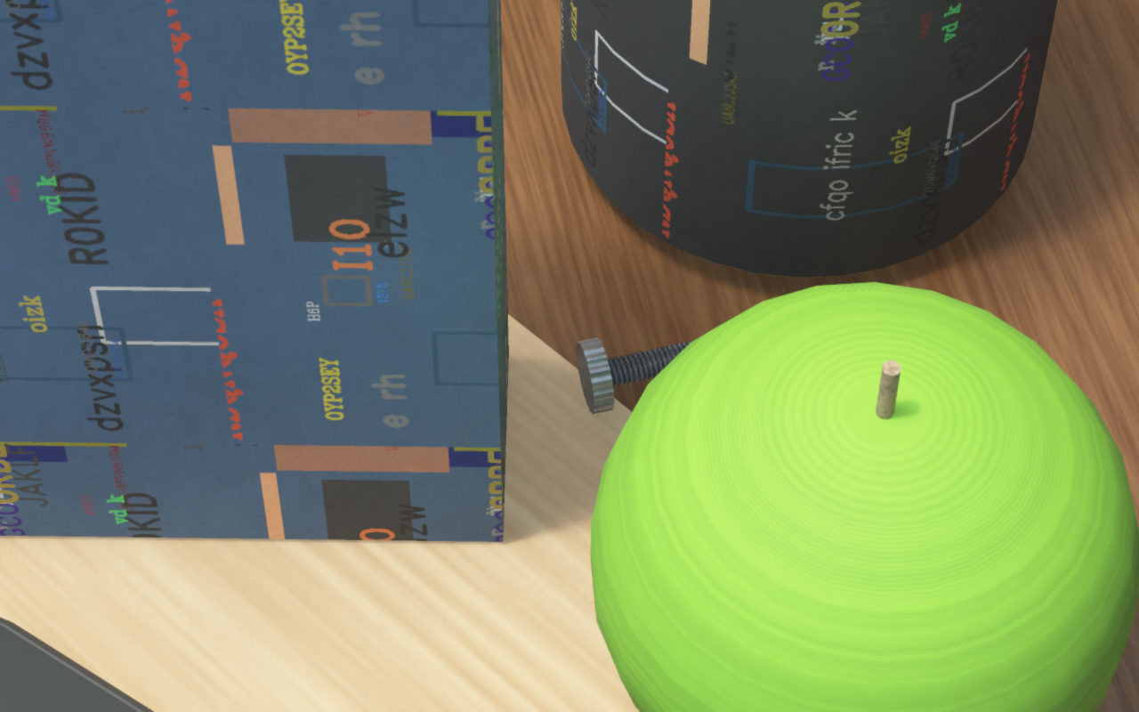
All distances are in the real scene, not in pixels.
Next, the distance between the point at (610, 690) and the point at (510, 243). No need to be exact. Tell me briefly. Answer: They're about 88 mm apart.
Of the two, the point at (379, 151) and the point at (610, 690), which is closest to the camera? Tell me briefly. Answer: The point at (379, 151) is closest.
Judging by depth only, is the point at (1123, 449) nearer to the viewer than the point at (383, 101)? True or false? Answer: False
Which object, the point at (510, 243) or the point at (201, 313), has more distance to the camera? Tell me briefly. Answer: That's the point at (510, 243).
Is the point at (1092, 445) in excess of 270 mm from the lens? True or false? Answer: True
